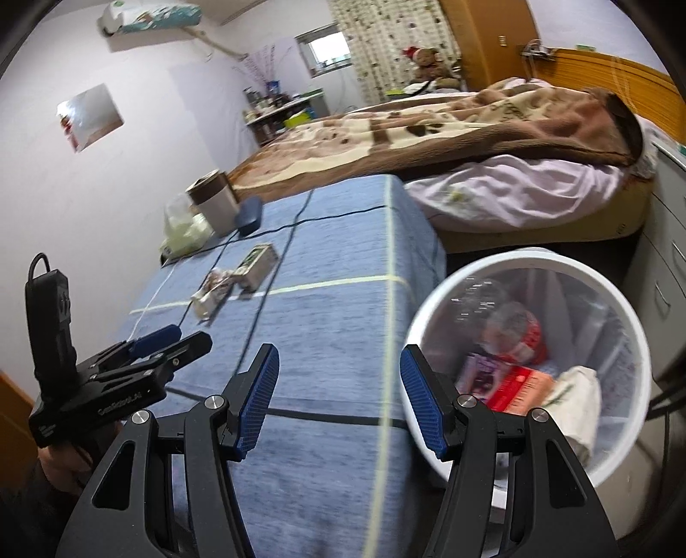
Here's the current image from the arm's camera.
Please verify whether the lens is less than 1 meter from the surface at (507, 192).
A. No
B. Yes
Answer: B.
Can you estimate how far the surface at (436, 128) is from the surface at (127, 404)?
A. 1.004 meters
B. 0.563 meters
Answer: A.
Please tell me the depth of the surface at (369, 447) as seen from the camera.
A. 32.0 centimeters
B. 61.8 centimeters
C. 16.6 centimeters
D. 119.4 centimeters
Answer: C.
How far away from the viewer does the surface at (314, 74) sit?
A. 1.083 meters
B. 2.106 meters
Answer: B.
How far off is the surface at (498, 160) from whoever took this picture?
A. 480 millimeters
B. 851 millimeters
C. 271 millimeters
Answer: A.
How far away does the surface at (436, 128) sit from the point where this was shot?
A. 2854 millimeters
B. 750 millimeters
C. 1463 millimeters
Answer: B.
